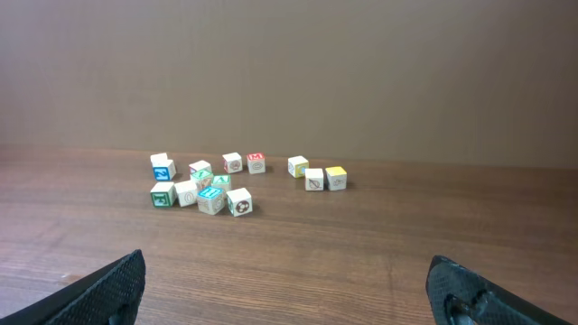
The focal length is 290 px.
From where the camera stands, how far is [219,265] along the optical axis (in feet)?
1.162

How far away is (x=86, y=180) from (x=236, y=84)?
1.143 feet

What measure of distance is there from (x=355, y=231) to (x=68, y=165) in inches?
24.29

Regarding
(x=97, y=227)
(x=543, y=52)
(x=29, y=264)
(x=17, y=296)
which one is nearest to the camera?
(x=17, y=296)

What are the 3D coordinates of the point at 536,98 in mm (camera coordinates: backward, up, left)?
(-528, 115, -455)

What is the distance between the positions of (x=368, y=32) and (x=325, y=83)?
0.116m

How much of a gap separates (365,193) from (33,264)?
0.475 meters

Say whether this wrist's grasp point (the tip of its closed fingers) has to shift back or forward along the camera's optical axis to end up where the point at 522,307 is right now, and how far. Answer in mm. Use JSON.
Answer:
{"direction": "back", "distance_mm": 33}

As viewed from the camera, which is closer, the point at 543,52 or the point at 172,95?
the point at 543,52

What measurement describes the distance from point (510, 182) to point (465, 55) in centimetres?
24.2

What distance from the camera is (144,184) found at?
0.545 metres

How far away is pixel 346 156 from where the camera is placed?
629 mm

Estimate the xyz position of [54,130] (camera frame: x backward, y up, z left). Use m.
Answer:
(-0.716, 0.078, 0.571)

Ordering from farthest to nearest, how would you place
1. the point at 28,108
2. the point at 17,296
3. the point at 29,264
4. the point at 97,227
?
the point at 28,108 → the point at 97,227 → the point at 29,264 → the point at 17,296

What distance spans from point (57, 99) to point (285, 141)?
0.546m

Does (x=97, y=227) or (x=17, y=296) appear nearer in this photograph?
(x=17, y=296)

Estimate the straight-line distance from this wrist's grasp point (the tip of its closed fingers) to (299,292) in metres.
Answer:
0.246

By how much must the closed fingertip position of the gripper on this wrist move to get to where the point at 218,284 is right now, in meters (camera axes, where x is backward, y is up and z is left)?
(-0.234, -0.103, 0.076)

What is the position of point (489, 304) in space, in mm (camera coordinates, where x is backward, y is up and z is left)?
(-67, -33, -47)

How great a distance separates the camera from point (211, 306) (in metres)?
0.303

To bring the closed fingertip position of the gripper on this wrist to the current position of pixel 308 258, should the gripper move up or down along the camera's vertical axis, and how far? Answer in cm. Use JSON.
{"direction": "down", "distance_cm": 8.5}

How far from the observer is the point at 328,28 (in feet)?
1.744

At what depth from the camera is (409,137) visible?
59.2 cm

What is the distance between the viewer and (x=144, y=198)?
19.74 inches

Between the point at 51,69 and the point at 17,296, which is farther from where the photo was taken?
the point at 51,69

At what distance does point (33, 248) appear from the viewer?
1.278ft

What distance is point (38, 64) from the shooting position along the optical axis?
64.8cm
